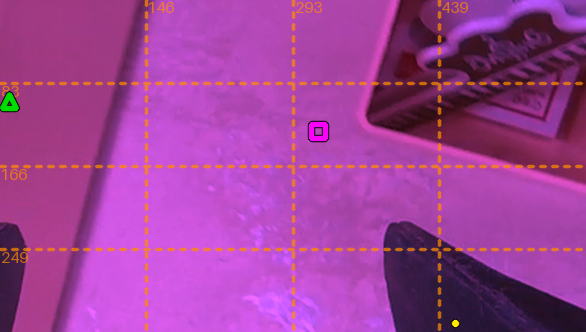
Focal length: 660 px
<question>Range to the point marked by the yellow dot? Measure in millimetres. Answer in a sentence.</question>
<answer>Judging by eye, the point marked by the yellow dot is 111 millimeters from the camera.</answer>
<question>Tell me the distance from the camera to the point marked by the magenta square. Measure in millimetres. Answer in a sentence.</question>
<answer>From the viewpoint of this photo, the point marked by the magenta square is 281 millimeters away.</answer>
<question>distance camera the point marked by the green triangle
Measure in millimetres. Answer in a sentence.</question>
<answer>The point marked by the green triangle appears at a camera distance of 287 millimeters.</answer>
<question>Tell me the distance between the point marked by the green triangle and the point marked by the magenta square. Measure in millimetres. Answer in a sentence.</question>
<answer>The point marked by the green triangle and the point marked by the magenta square are 140 millimeters apart.</answer>
